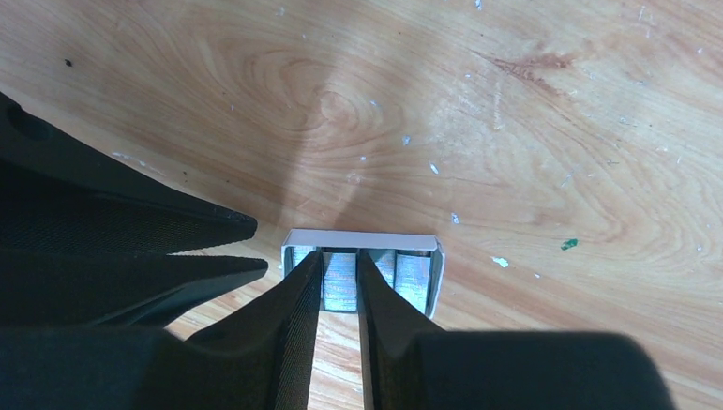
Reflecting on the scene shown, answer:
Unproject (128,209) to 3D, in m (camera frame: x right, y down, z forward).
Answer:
(-0.061, 0.001, 0.104)

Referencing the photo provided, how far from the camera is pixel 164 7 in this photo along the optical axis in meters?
0.125

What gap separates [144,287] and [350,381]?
12.3 centimetres

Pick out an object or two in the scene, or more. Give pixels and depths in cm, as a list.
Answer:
- small white card tray (361, 237): 15.1 cm
- staples (414, 280): 15.1 cm

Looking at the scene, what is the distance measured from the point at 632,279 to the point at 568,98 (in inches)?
3.06

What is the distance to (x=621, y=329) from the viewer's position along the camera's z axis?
0.166 metres

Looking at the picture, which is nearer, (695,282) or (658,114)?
(658,114)

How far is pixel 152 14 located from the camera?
126 millimetres

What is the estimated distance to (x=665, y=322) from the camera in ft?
0.534

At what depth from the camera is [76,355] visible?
0.032m

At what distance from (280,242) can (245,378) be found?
11.1cm

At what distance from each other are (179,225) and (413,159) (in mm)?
79

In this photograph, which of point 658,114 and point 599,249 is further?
point 599,249

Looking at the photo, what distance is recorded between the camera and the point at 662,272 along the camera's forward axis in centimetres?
15.3

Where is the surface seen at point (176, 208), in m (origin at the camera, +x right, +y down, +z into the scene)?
(-0.053, 0.001, 0.115)

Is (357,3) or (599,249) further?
(599,249)

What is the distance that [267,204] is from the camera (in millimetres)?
152

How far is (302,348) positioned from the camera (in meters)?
0.099
